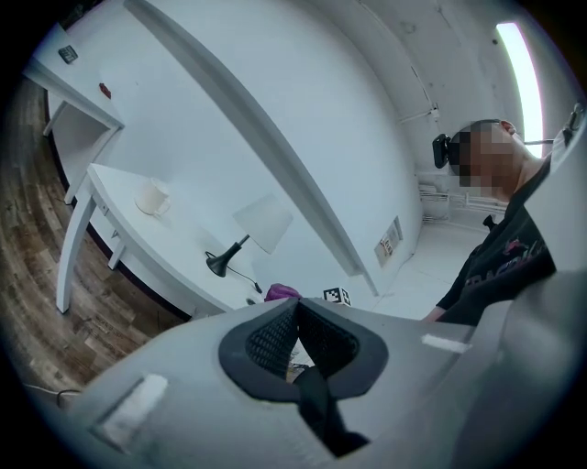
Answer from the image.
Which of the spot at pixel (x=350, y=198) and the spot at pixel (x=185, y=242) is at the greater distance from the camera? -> the spot at pixel (x=350, y=198)
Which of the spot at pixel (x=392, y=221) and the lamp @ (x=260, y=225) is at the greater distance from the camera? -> the spot at pixel (x=392, y=221)
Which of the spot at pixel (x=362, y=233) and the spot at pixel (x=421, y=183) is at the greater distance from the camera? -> the spot at pixel (x=421, y=183)
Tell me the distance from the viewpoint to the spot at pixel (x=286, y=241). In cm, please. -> approx. 104.8 cm
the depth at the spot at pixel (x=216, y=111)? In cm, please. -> approx. 65.7 cm
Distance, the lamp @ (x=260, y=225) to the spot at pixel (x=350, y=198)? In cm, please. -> approx. 84.4 cm
